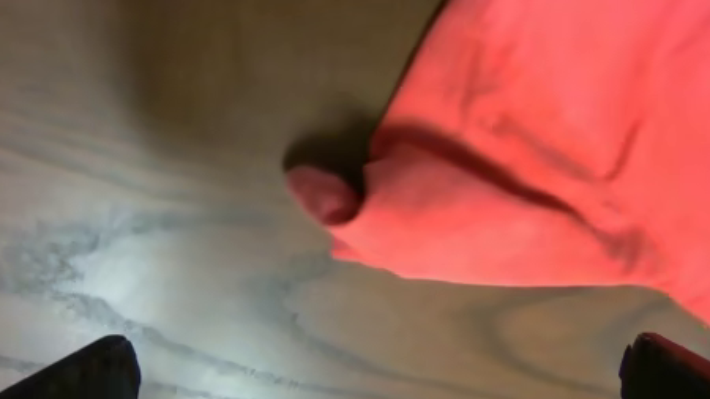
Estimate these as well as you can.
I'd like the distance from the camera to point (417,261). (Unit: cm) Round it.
22 cm
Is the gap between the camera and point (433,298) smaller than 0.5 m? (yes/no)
Yes
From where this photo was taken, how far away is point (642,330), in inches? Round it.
12 in
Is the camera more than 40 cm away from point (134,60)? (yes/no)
No
